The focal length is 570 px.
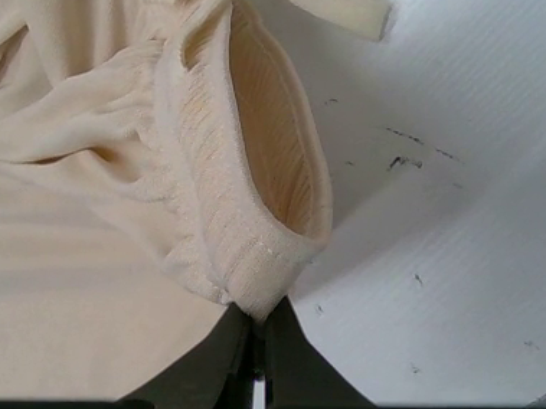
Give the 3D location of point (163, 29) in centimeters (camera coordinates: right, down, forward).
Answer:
(-4.5, -7.1, 23.6)

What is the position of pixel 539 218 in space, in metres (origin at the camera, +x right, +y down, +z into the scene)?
(0.111, 0.006, 0.231)

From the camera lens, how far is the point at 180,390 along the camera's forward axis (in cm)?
8.0

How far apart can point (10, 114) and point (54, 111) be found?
0.108 feet

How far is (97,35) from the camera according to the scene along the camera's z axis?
0.253 metres

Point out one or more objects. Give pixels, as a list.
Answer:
- waistband (245, 128)

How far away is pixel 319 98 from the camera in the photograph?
242 millimetres

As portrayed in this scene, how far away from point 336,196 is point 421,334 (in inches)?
3.10

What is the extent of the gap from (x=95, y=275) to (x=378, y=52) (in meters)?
0.180

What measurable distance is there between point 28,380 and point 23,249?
9.4 cm

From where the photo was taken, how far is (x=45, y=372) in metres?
0.335

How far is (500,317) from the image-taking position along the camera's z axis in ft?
0.821

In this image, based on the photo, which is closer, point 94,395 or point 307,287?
point 307,287

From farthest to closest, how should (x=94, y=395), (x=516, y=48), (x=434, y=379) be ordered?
(x=94, y=395) > (x=434, y=379) > (x=516, y=48)

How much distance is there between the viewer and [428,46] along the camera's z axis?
0.731 ft

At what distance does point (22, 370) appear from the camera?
34.1 cm

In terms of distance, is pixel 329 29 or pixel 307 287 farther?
pixel 307 287

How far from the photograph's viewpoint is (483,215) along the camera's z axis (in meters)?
0.238
